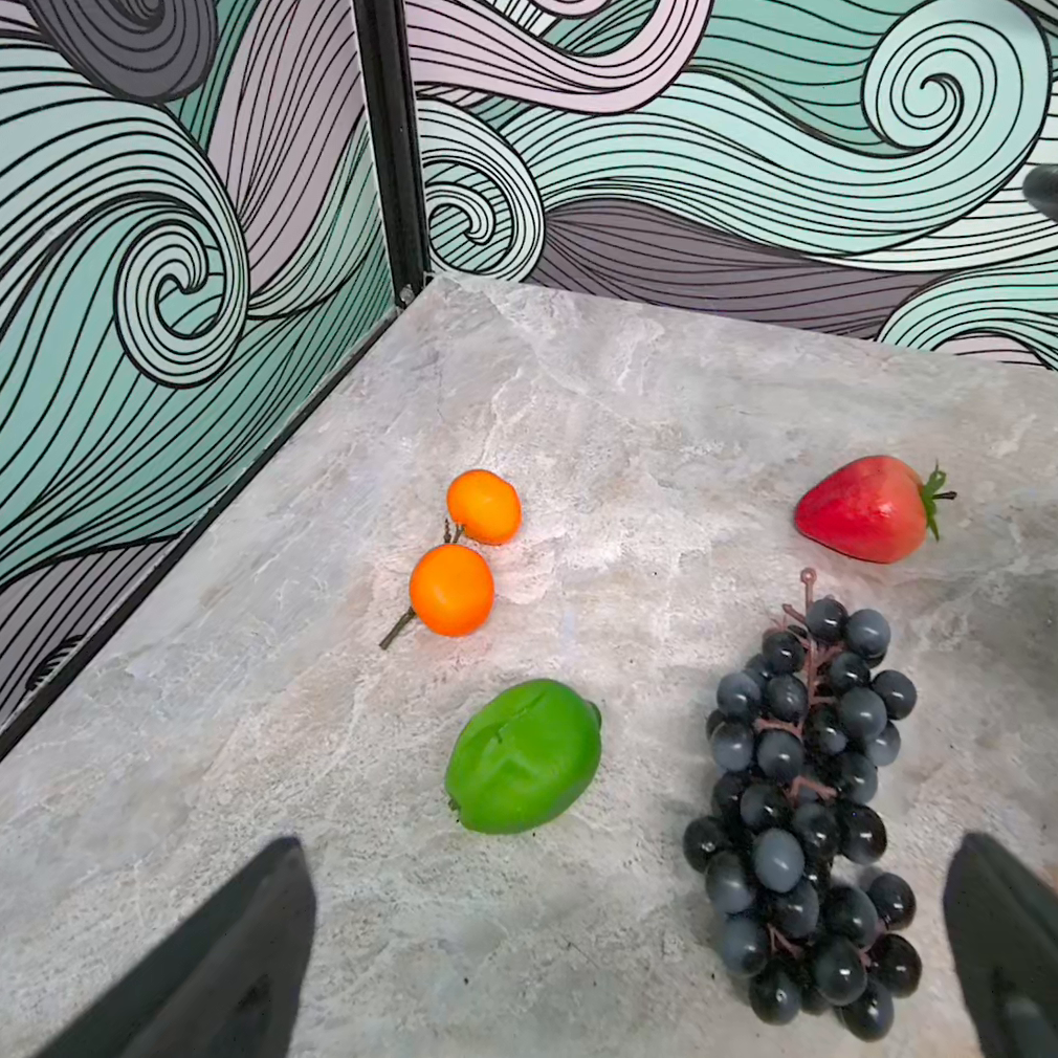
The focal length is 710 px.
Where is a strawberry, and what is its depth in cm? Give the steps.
Pixel: (869, 509)
Edges: (810, 490), (935, 524)
Apparent span = √((935 - 810)² + (524 - 490)²) = 130 px
Physical span ≈ 7.1 cm
Distance = focal length · physical span / apparent span = 710 · 7.1 / 130 = 38.8 cm
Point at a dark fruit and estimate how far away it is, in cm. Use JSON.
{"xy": [890, 894], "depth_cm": 26.9}
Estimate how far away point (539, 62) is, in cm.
57.6
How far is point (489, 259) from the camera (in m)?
0.684
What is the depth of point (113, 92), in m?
0.366
